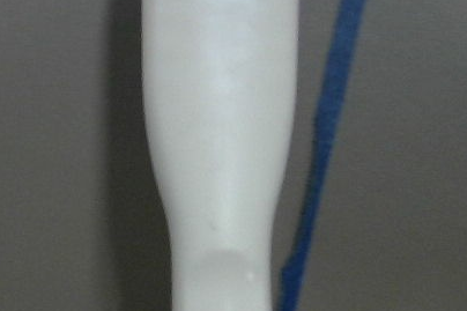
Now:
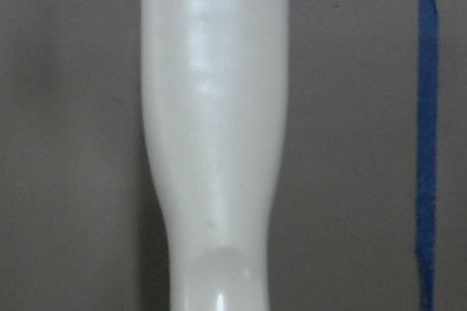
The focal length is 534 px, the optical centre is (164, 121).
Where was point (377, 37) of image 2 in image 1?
out of view
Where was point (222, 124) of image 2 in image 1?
moved
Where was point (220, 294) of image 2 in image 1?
moved
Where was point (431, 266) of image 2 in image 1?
[328, 142]
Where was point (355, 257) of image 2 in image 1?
hidden
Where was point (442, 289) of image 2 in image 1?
[334, 173]
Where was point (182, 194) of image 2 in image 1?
moved
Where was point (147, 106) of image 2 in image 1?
moved
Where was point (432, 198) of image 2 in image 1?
[349, 56]
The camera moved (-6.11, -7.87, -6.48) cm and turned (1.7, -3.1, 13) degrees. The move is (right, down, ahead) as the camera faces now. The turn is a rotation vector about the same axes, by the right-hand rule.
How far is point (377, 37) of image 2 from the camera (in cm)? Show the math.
Same point in image 1: out of view, so can't triangulate
Depth ≈ 28.2 cm
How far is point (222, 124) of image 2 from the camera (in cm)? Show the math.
Same point in image 1: it moved, so can't triangulate
Depth ≈ 12.3 cm
